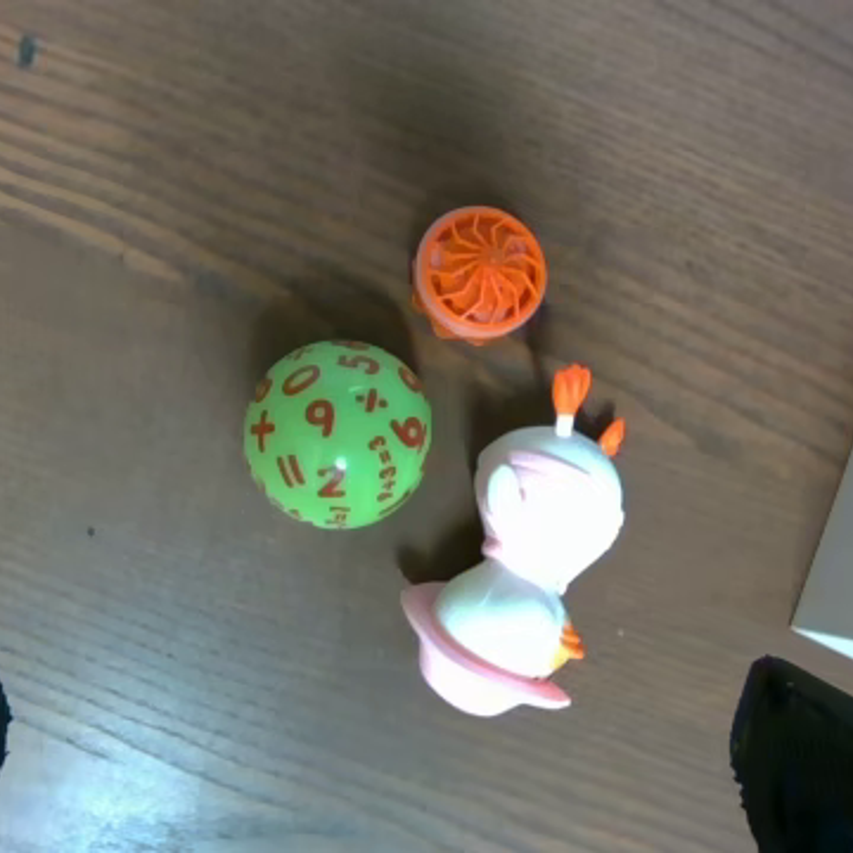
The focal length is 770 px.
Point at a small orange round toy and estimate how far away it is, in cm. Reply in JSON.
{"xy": [479, 261], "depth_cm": 29.7}
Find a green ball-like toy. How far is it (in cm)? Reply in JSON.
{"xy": [337, 413], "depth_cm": 24.2}
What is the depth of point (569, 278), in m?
0.33
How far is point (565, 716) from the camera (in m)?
0.30
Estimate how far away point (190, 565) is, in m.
0.29
